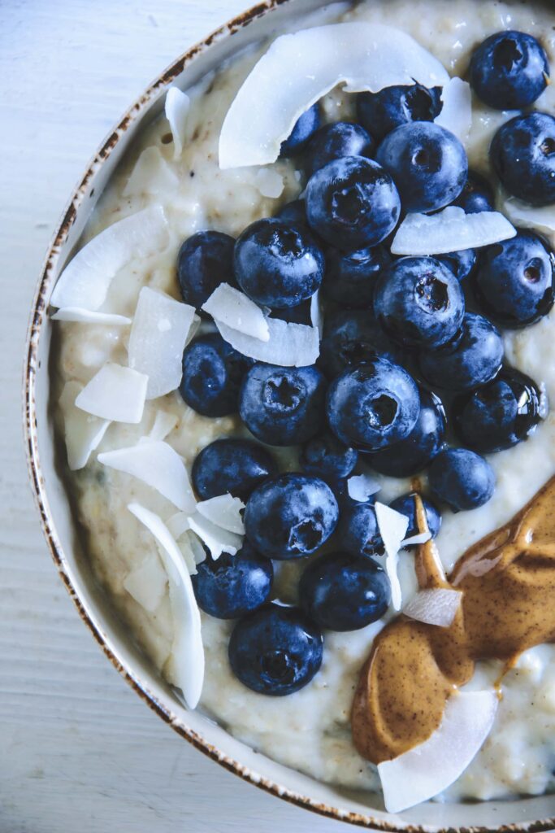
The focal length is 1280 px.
distance from the coconut flake at (316, 79) to the blueberry at (352, 203)?
Answer:
2.7 centimetres
How wide must the gripper open to fit around the coconut flake at (316, 79)?
Answer:
1.1 centimetres
Give me the width of the blueberry at (352, 203), please.
Answer:
1.6 centimetres
the depth at the coconut flake at (316, 79)?
Answer:
21.7 centimetres
